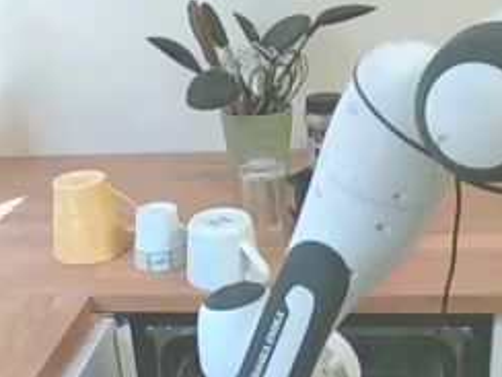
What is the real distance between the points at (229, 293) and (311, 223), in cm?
19.5
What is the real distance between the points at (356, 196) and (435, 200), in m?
0.068
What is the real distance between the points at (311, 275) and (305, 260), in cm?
1.3
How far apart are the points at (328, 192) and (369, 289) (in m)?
0.090
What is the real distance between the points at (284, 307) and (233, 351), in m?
0.158
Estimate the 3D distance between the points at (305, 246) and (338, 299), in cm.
5.3
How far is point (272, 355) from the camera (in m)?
0.724
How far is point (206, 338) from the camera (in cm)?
85.4
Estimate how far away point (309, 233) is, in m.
0.696
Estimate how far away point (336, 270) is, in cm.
67.5
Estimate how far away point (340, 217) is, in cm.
68.2
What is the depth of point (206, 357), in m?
0.863
